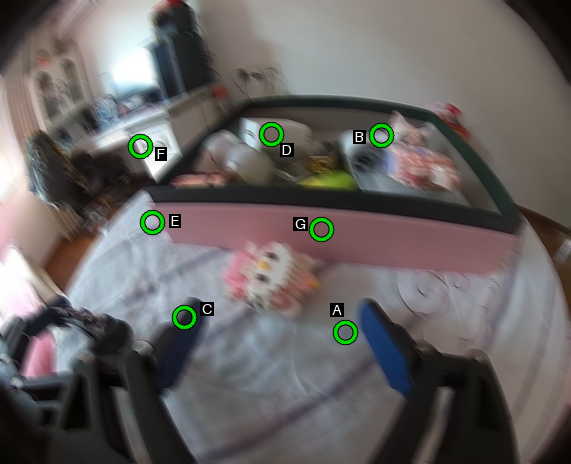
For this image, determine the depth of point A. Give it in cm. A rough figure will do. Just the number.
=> 11
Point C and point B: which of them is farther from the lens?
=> point B
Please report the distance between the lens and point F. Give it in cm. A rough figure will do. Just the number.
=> 88
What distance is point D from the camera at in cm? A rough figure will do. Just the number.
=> 16
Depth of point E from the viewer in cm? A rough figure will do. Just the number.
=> 20
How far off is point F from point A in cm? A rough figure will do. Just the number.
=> 122
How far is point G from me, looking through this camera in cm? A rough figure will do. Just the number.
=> 13
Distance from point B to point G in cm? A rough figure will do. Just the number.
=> 11
